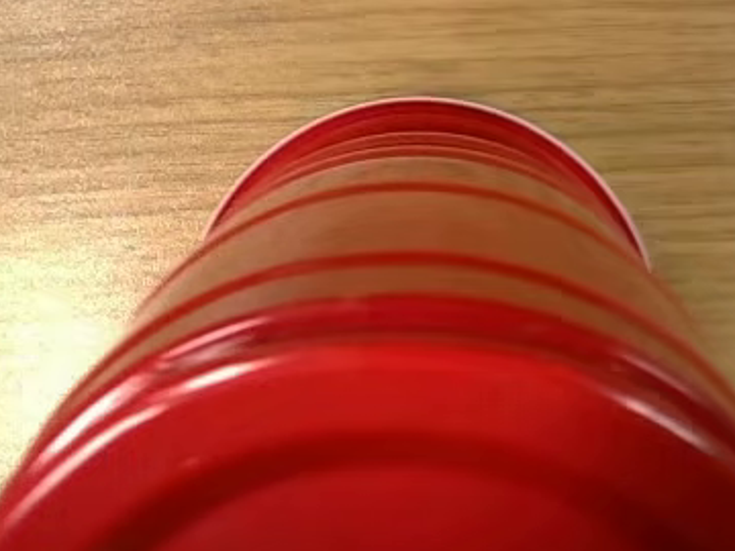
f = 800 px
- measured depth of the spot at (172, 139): 16 centimeters
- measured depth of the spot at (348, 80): 15 centimeters
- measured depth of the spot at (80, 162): 16 centimeters
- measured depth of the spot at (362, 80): 15 centimeters
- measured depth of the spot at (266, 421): 5 centimeters
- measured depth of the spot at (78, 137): 16 centimeters
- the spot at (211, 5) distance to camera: 15 centimeters
